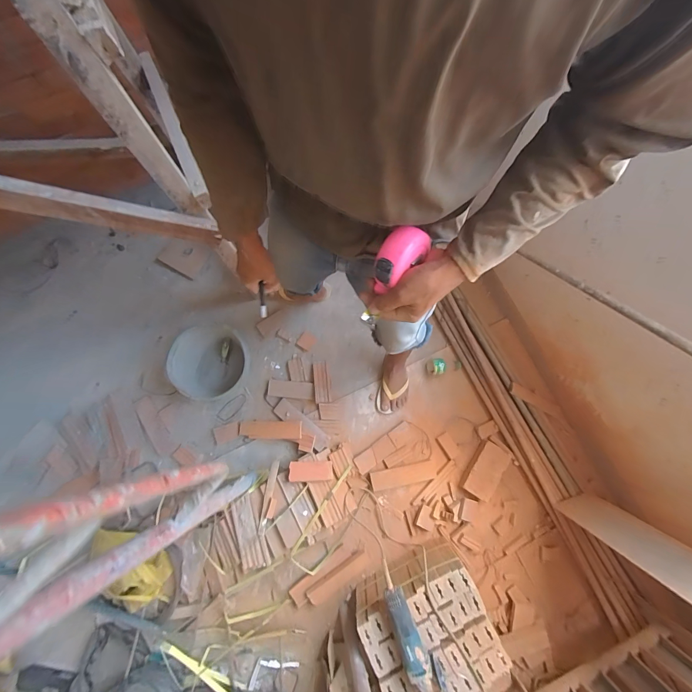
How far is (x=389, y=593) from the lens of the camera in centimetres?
87.6

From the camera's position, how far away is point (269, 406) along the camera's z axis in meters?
1.23

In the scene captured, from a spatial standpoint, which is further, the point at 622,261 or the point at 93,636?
the point at 93,636

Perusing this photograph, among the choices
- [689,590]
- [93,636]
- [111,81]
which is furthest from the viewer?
[93,636]

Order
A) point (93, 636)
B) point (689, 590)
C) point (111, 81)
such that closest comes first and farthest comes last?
point (111, 81)
point (689, 590)
point (93, 636)

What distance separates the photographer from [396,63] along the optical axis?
0.643ft

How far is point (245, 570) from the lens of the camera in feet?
3.43

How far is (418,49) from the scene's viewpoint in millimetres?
185

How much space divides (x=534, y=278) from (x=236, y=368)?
1121 millimetres

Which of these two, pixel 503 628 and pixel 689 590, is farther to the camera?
pixel 503 628

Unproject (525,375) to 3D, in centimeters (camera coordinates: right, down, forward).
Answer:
(69.1, 11.4, 126.9)

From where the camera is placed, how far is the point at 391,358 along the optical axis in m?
1.19

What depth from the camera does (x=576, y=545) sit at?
117.6 cm

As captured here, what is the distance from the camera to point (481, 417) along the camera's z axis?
4.047 feet

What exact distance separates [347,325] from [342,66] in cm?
109.6

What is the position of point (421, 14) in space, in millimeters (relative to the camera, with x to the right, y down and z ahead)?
(39, -171, 170)

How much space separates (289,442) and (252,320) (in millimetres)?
486

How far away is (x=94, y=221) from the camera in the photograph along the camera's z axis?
2.365 feet

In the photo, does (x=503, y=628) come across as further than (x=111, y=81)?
Yes

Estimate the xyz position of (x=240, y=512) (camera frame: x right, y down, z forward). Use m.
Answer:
(-0.339, 0.536, 1.059)

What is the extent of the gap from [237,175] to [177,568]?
116.4 cm

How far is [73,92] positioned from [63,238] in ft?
1.87

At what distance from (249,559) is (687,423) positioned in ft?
4.21
